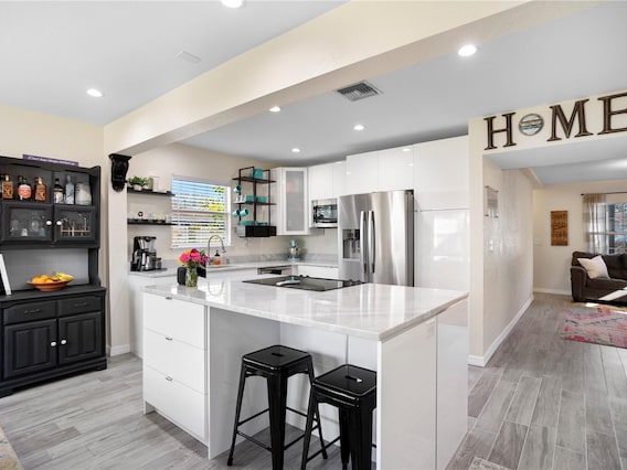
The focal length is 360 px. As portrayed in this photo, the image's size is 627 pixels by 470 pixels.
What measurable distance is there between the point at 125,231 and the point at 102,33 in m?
2.37

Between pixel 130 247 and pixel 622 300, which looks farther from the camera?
pixel 622 300

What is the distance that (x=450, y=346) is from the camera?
6.77 ft

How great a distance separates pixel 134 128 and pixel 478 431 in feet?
12.9

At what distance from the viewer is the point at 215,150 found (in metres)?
5.14

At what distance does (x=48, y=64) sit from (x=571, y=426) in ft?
14.9

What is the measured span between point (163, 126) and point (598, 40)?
324 cm

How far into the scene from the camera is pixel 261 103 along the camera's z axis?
7.95 feet

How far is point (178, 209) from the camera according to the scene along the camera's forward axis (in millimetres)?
4822

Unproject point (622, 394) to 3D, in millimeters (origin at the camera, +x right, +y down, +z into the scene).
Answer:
(2591, 1340, 2901)

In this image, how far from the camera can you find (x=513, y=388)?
10.0 feet

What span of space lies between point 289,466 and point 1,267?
2.99 m

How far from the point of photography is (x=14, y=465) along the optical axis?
212cm

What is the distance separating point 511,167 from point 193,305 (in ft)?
12.7

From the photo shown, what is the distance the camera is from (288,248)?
633 cm

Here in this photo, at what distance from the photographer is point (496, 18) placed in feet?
4.86

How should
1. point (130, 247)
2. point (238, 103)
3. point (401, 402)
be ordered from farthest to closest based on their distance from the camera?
1. point (130, 247)
2. point (238, 103)
3. point (401, 402)

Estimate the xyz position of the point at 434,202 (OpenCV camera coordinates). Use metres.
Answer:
(1.37, -0.37, 3.99)

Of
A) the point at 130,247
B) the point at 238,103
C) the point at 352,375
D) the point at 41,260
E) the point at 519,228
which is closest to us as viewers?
the point at 352,375

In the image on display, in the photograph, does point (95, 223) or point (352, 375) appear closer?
point (352, 375)

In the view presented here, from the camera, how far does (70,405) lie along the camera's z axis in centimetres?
286

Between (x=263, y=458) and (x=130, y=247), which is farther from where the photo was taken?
(x=130, y=247)

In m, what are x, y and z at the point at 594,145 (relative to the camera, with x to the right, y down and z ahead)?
(2.46, -0.79, 3.04)
